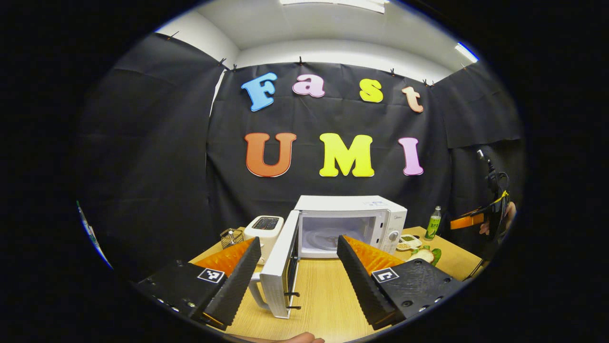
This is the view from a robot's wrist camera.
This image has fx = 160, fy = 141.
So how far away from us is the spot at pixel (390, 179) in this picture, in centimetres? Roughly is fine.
About 83 cm from the camera.

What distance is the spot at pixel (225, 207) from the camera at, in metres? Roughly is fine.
Its depth is about 0.84 m.

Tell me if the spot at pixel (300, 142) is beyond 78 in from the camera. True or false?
False

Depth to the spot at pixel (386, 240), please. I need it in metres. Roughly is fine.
Somewhere near 0.44 m.

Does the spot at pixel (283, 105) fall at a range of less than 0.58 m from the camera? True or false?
False

